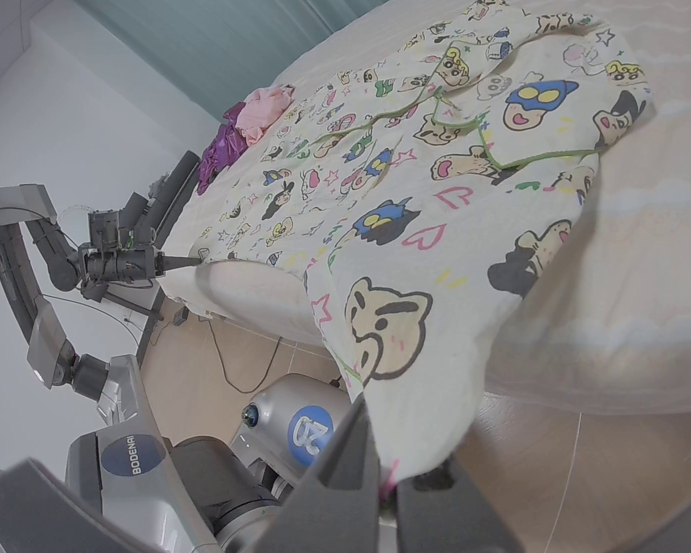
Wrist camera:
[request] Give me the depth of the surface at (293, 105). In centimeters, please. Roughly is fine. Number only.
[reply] 63
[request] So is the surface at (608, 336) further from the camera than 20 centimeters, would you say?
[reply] no
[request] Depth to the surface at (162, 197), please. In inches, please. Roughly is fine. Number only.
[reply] 82
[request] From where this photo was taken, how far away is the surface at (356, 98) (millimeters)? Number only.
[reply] 352
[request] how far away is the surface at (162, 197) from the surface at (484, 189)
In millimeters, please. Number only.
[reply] 2731
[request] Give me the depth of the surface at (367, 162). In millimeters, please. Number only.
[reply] 241
